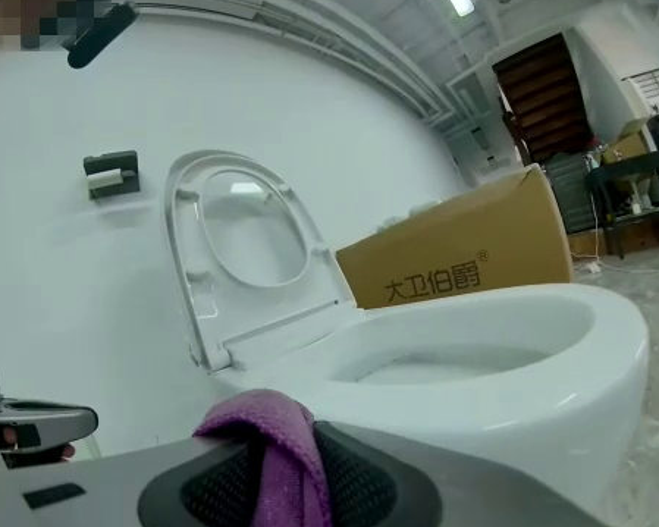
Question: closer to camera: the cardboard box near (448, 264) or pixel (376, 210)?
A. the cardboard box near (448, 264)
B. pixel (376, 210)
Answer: A. the cardboard box near (448, 264)

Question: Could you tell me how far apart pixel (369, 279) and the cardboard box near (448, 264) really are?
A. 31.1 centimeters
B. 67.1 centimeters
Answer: A. 31.1 centimeters

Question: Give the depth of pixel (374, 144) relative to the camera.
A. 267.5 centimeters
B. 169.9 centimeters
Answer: B. 169.9 centimeters

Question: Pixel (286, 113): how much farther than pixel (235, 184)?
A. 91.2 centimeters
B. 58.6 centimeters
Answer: B. 58.6 centimeters

